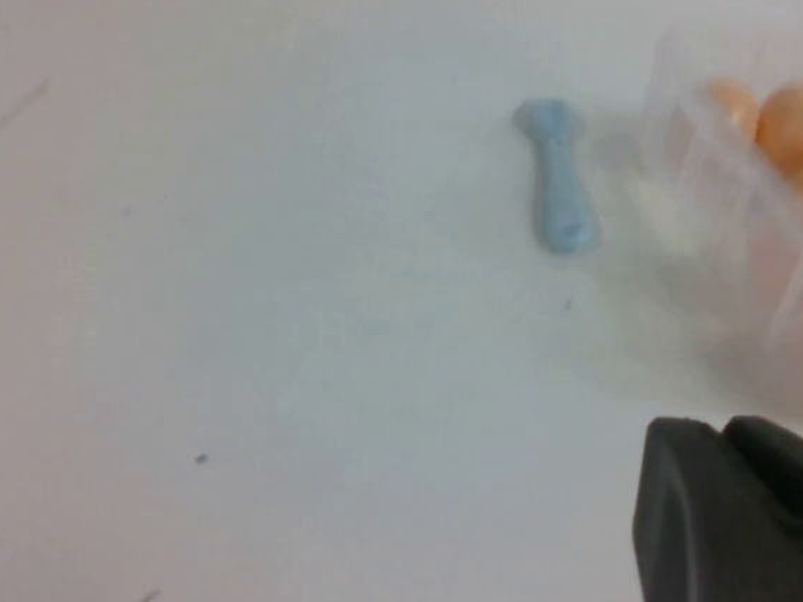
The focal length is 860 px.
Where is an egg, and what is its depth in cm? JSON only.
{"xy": [734, 98], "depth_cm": 43.4}
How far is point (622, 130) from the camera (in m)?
0.507
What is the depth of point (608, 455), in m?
0.313
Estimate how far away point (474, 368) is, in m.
0.343
